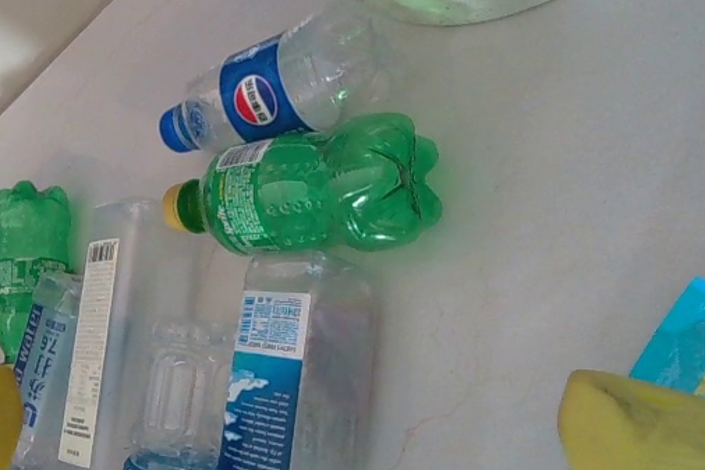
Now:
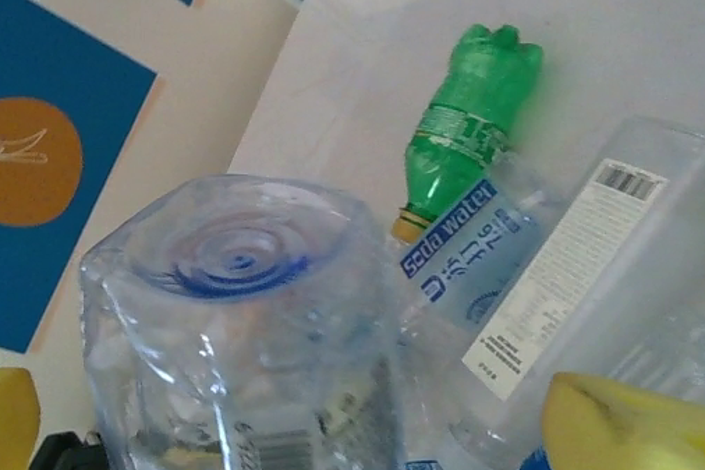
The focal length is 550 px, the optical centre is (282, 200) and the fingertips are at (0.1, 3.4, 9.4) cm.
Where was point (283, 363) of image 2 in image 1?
out of view
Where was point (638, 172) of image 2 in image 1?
[104, 242]
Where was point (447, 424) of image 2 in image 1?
out of view
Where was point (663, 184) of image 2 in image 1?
[118, 243]
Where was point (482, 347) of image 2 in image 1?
[66, 436]
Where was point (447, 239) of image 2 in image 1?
[24, 366]
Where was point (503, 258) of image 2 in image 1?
[64, 356]
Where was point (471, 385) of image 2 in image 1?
out of view
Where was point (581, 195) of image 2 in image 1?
[85, 277]
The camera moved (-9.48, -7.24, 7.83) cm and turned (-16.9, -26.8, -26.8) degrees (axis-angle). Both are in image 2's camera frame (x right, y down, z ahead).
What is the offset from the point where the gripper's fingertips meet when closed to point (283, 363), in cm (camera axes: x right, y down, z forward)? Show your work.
Match in image 1: out of view, so can't triangulate
Depth ≈ 8.9 cm
Right of the camera = (x − centre x) × depth / focal length = (283 − 282) × 8.9 / 550 = 0.0 cm
Down from the camera = (y − centre y) × depth / focal length = (363 − 200) × 8.9 / 550 = 2.6 cm
From the fingertips = (right, down, depth) − fingertips = (0.0, 2.6, 8.9) − (0.1, 3.4, 9.4) = (-0.1, -0.8, -0.5) cm
Would the fingertips close on that exact spot? yes
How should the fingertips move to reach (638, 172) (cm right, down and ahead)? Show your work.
Match in image 1: (104, 242)
Lens distortion: small
Without the rotation = (104, 242) rotated by (16.9, 26.8, 26.8) degrees = (398, 57)
Parallax in x = 398 − 638 = -240 px
Pixels from centre = 398 − 282 = 116 px
Depth = (focal length × move right − pixels from centre × move ahead) / parallax = (550 × (-9.48) − 116 × 7.83) / (-240) = (-5214 − 908.28) / (-240) = -6122.28 / (-240) = 25.5 cm
Right of the camera ≈ 16.7 cm
Down from the camera ≈ -1.3 cm
From the fingertips = (right, down, depth) − fingertips = (16.7, -1.3, 25.5) − (0.1, 3.4, 9.4) = (16.6, -4.7, 16.1) cm
Would the fingertips close on that exact spot? no
